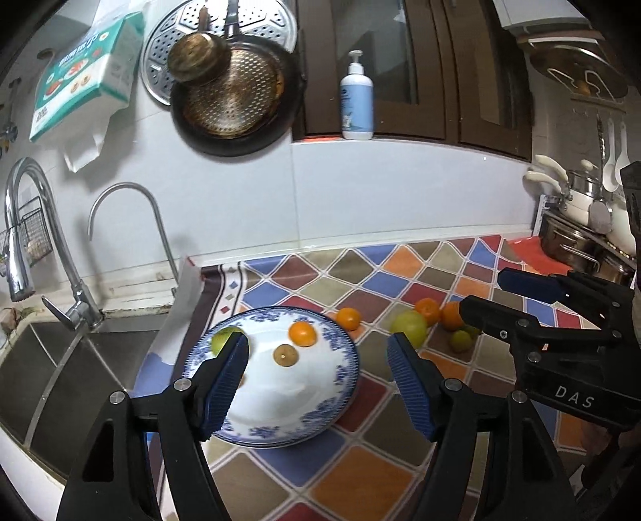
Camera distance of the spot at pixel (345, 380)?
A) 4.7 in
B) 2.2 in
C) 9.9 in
C)
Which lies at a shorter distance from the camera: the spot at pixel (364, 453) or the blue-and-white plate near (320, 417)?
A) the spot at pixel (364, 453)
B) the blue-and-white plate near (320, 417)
A)
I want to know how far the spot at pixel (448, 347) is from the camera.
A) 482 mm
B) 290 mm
B)
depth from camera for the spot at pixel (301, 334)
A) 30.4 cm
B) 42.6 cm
A)
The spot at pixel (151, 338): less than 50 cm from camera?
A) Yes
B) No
A)
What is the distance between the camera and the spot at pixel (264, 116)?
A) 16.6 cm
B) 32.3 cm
B)
